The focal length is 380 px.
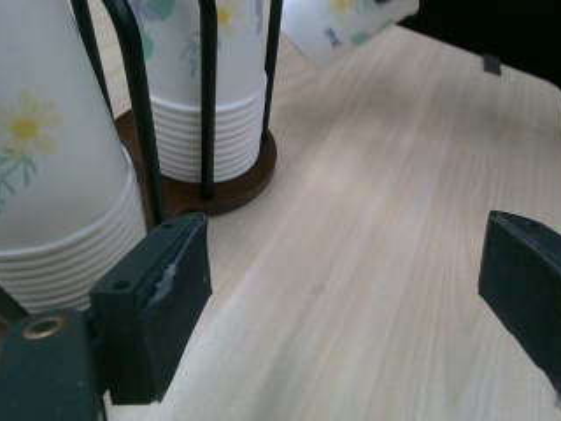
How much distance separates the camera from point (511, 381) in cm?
18.2

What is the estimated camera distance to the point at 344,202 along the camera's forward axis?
0.249 m

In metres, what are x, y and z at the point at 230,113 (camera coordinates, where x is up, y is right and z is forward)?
(0.049, -0.025, 0.194)

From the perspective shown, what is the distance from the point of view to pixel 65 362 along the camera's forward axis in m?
0.057

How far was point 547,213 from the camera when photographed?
27.4cm

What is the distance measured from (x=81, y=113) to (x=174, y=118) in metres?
0.069

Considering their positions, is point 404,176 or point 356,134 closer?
point 404,176

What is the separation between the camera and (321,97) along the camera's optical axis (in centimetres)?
33.0

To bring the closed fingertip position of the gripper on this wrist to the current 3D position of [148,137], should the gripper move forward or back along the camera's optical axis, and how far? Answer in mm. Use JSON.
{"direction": "forward", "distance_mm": 35}

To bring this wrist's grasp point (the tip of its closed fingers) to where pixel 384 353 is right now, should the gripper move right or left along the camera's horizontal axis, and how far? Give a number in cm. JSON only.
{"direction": "right", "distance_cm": 3.3}

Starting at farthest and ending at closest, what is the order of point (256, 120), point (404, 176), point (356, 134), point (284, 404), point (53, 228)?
1. point (356, 134)
2. point (404, 176)
3. point (256, 120)
4. point (284, 404)
5. point (53, 228)

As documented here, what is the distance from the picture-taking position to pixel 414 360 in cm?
18.3

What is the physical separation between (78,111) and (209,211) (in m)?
0.105

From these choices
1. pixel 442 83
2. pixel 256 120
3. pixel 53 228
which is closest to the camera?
pixel 53 228

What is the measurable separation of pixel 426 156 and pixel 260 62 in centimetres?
16.6

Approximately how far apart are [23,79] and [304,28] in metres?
0.183

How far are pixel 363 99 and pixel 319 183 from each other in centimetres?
12.6

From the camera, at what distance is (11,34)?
0.096 m

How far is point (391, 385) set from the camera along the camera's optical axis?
174 mm

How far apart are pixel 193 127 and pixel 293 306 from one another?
0.103 metres

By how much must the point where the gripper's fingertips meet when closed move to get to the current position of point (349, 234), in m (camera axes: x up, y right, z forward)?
(-0.007, 0.025, 0.119)

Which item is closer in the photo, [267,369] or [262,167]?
[267,369]

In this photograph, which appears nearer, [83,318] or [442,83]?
[83,318]

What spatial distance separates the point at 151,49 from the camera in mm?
172

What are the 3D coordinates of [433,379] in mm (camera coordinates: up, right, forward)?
(-82, 74, 178)

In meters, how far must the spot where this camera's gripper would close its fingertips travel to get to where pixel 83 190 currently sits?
0.088

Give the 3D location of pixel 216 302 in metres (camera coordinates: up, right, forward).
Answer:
(-0.045, -0.031, 0.190)
